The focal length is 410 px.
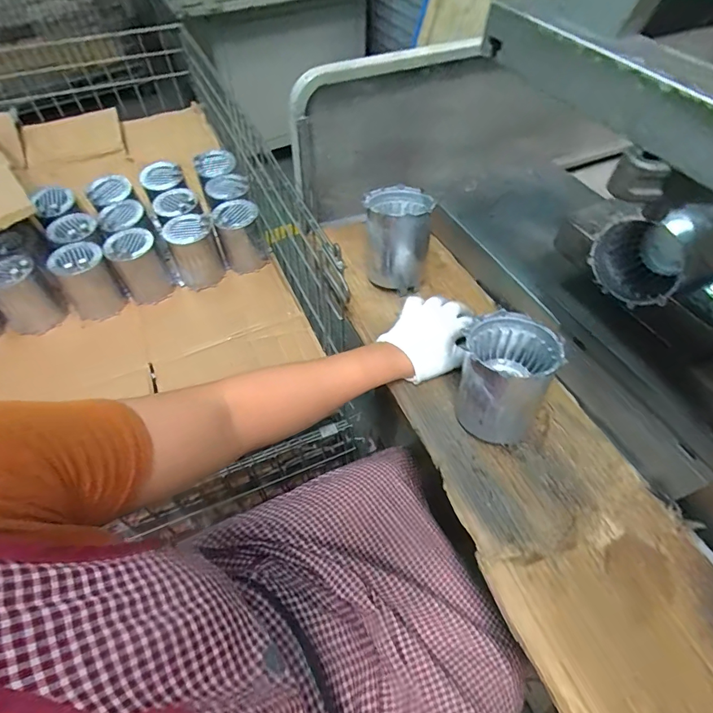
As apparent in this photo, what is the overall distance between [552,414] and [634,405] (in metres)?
0.08

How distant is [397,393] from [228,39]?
6.491 feet

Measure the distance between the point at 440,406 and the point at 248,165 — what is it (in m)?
0.65

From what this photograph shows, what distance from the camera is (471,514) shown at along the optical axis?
1.412 feet

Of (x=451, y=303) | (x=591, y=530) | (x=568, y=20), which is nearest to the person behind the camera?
(x=568, y=20)

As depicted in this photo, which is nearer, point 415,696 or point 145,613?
point 145,613

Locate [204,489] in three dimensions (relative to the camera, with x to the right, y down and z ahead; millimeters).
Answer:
(-308, 269, 830)

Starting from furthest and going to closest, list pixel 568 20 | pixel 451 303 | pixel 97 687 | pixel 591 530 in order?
pixel 451 303, pixel 591 530, pixel 568 20, pixel 97 687

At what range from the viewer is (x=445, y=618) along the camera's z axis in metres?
0.52

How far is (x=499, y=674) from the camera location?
1.629 ft

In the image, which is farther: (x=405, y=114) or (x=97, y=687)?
(x=405, y=114)

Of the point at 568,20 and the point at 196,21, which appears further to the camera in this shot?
the point at 196,21

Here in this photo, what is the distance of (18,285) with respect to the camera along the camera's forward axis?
2.180 feet

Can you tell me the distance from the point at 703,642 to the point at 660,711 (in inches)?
3.09

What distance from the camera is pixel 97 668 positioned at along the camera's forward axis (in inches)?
8.08

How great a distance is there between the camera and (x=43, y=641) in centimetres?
19.3

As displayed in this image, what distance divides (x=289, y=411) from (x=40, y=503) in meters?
0.22

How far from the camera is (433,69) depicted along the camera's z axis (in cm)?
59.6

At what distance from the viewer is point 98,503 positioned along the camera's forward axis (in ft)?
0.87

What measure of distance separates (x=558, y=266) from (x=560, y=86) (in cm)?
29.8

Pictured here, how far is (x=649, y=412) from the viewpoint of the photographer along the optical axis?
438mm

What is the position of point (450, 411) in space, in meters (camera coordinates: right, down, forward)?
(0.113, 0.066, 0.498)

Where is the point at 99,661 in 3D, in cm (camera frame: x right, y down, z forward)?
(-13.1, 15.5, 20.7)
